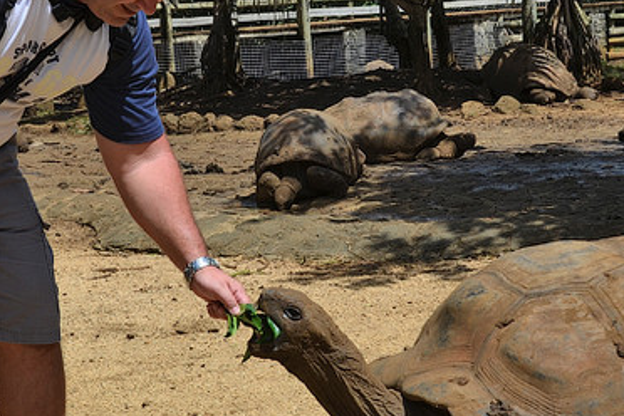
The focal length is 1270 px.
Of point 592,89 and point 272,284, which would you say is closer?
point 272,284

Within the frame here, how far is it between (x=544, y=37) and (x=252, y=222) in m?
9.68

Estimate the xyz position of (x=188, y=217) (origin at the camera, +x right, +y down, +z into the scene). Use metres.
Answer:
(-0.31, 0.02, 3.20)

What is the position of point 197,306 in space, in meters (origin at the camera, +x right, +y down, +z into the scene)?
(-0.57, 0.48, 6.29)

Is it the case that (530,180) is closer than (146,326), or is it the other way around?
(146,326)

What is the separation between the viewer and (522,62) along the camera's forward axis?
585 inches

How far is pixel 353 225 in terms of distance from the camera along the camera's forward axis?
757cm

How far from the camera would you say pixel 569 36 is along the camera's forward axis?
54.2ft

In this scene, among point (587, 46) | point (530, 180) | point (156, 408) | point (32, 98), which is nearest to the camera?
point (32, 98)

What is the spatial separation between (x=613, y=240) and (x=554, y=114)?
10.5m

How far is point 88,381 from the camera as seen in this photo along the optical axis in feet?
16.5

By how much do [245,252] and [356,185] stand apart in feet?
6.01

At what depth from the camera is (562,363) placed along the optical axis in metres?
2.91

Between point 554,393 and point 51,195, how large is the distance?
703 centimetres

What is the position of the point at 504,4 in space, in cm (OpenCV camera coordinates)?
(307, -325, 2039)

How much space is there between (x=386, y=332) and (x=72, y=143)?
28.0 feet

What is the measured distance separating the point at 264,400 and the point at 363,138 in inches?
222

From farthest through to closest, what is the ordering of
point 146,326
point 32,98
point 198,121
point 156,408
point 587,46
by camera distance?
point 587,46 → point 198,121 → point 146,326 → point 156,408 → point 32,98

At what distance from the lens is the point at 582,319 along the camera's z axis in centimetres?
300

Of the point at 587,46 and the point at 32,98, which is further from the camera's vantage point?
the point at 587,46

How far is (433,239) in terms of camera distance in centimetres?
724

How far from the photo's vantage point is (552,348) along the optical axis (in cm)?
294

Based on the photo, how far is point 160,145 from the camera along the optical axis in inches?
128
